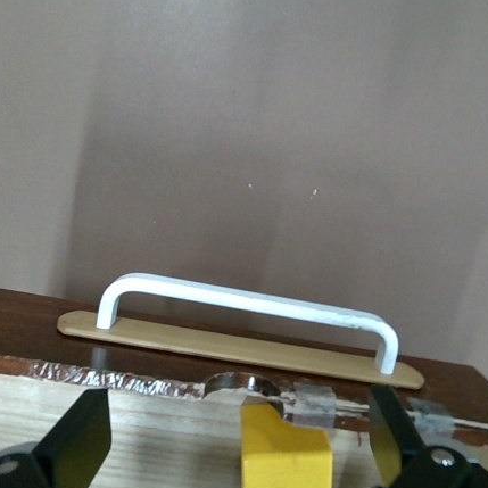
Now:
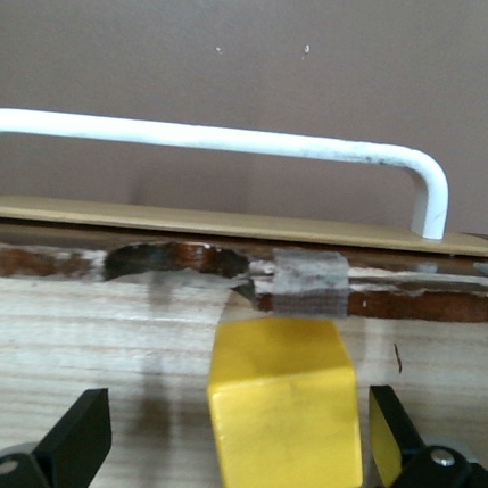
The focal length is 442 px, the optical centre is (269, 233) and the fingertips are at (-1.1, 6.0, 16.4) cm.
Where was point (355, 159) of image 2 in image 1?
[344, 325]
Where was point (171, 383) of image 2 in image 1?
[204, 442]
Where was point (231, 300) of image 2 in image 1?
[259, 400]
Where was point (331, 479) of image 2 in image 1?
out of view
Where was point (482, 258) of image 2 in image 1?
[414, 391]
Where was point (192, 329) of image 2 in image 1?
[224, 407]
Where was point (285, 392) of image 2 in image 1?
[289, 463]
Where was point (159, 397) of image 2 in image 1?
[195, 451]
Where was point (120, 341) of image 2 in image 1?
[173, 411]
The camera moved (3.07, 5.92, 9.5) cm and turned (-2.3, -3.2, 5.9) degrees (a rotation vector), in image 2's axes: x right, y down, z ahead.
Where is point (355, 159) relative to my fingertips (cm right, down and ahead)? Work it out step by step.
Same point in image 1: (344, 325)
Lens distortion: small
With the camera's turn undone = (344, 325) rotated by (2.3, 3.2, -5.9) degrees = (377, 298)
Disparity in y = 298 − 159 = 139 px
Pixels from centre = 298 − 233 = 65 px
Depth = (focal length × move down − pixels from centre × move ahead) / disparity = (442 × 5.92 − 65 × 9.5) / 139 = (2616.64 − 617.5) / 139 = 1999.14 / 139 = 14.4 cm
Right of the camera = (x − centre x) × depth / focal length = (355 − 269) × 14.4 / 442 = 2.8 cm
Down from the camera = (y − centre y) × depth / focal length = (159 − 233) × 14.4 / 442 = -2.4 cm
Offset = (right, down, depth) − fingertips = (2.8, -2.4, 14.4) − (-1.1, 6.0, 16.4) = (3.9, -8.4, -2.0) cm
Between the fingers? no
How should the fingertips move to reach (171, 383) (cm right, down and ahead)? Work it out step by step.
Same point in image 1: (204, 442)
Lens distortion: small
With the camera's turn undone = (204, 442) rotated by (2.3, 3.2, -5.9) degrees = (250, 424)
Disparity in x = 250 − 171 = 79 px
Pixels from centre = 250 − 269 = -19 px
Depth = (focal length × move right − pixels from centre × move ahead) / disparity = (442 × 3.07 − (-19) × 9.5) / 79 = (1356.94 − (-180.5)) / 79 = 1537.44 / 79 = 19.5 cm
Right of the camera = (x − centre x) × depth / focal length = (171 − 269) × 19.5 / 442 = -4.3 cm
Down from the camera = (y − centre y) × depth / focal length = (383 − 233) × 19.5 / 442 = 6.6 cm
Offset = (right, down, depth) − fingertips = (-4.3, 6.6, 19.5) − (-1.1, 6.0, 16.4) = (-3.2, 0.6, 3.1) cm
Between the fingers? no
